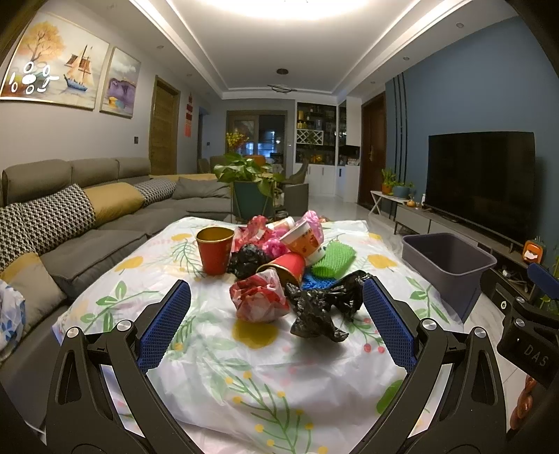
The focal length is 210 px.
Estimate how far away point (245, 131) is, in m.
4.820
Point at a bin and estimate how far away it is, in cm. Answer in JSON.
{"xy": [449, 262], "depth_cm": 49.4}
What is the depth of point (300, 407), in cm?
18.3
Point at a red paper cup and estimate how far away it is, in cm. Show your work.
Location: (214, 259)
Edge pixels: (207, 274), (216, 226)
Size in pixels = √((216 - 207)² + (274 - 226)²) = 49 px
Actual size ≈ 10.1 cm
Distance from the camera = focal length · actual size / size in pixels = 210 · 10.1 / 49 = 43.3 cm
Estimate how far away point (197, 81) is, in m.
3.148
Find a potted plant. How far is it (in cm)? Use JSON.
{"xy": [253, 185], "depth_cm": 80.5}
